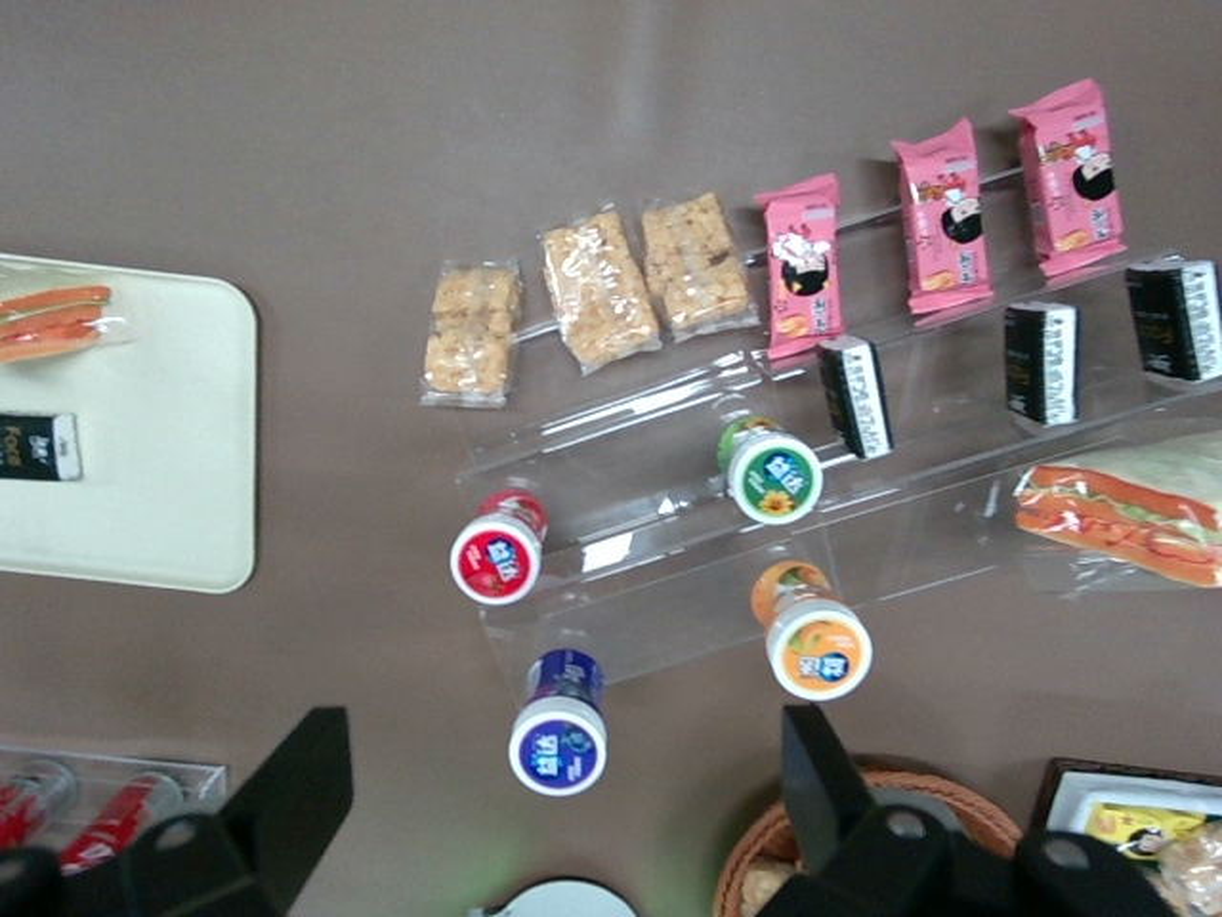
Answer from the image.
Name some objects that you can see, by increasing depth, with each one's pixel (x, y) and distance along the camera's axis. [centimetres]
1. wrapped sandwich: [1158, 509]; 38.8 cm
2. small bottle with white cap: [558, 742]; 41.4 cm
3. small bottle with white cap: [776, 478]; 44.7 cm
4. pink snack packet: [1066, 140]; 50.1 cm
5. pink snack packet: [940, 176]; 50.4 cm
6. pink snack packet: [800, 218]; 51.1 cm
7. packaged rice cracker: [695, 276]; 54.1 cm
8. wrapped sandwich: [46, 310]; 54.2 cm
9. packaged rice cracker: [604, 312]; 54.9 cm
10. packaged rice cracker: [476, 310]; 55.5 cm
11. white tray: [165, 497]; 62.0 cm
12. clear plastic display rack: [648, 564]; 63.4 cm
13. brown wicker basket: [772, 835]; 64.8 cm
14. yellow snack packet: [1137, 831]; 64.9 cm
15. clear plastic container: [98, 778]; 67.2 cm

